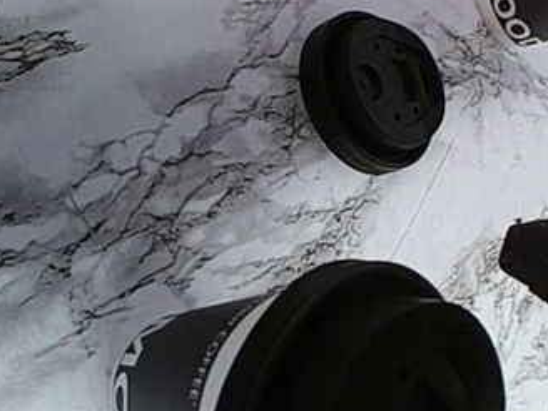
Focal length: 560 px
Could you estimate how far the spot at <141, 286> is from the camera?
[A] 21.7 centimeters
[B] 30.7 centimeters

[A]

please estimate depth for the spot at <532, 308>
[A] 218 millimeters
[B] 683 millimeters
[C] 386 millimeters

[C]

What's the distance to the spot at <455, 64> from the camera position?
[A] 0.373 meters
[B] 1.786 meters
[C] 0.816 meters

[A]

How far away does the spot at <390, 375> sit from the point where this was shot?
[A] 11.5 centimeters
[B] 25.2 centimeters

[A]

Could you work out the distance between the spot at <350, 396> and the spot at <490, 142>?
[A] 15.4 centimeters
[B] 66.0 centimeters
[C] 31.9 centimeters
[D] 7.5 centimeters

[C]

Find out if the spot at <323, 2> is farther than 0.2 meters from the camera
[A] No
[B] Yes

[B]

